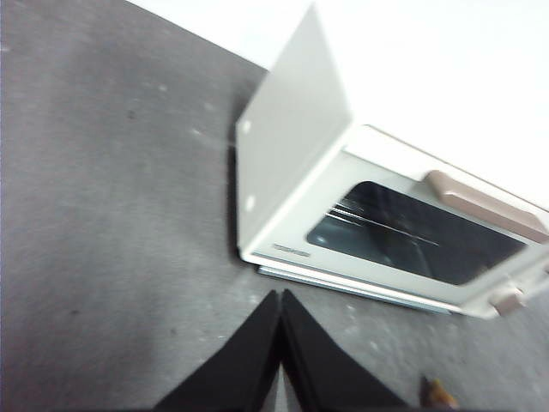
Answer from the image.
the spot at (50, 25) distance to camera: 47.4 cm.
further back: the spot at (183, 52) or the spot at (358, 309): The spot at (183, 52).
the spot at (366, 357) z distance from camera: 40.0 cm.
depth of the spot at (496, 156): 33.2 cm.
the spot at (452, 173) to the spot at (358, 309) dist: 20.5 cm.
